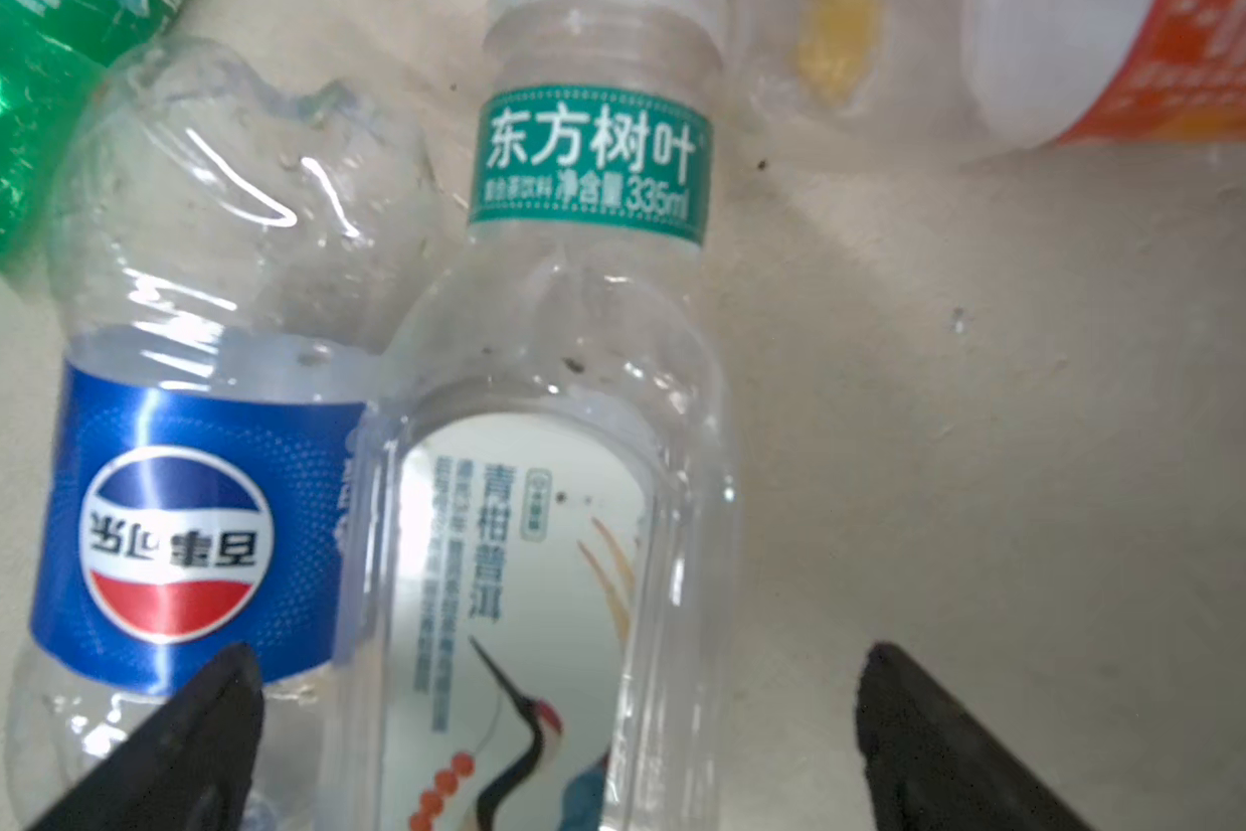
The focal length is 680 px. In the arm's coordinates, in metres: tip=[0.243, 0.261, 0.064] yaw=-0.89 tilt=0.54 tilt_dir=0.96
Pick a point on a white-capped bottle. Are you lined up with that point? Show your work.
White-capped bottle: at (548, 348)
Spot straight below the gripper: (554, 706)
Offset right in the picture ~ 0.000 m
Offset up in the picture ~ 0.046 m
Picture right, in the arm's axes = (cos(yaw), sin(yaw)) = (cos(-0.89), sin(-0.89)) = (0.629, -0.777)
Picture up, in the arm's axes = (-sin(yaw), cos(yaw)) = (0.777, 0.629)
Move = offset right * picture right + offset up * picture up = 0.000 * (0.629, -0.777) + 0.046 * (0.777, 0.629) = (0.036, 0.029) m
Target = tip + move = (0.243, 0.261) + (0.036, 0.029) = (0.279, 0.290) m
Distance to move = sqrt(0.036**2 + 0.029**2) = 0.046 m
Lined up (within 0.02 m)? 0.046 >= 0.02, so no
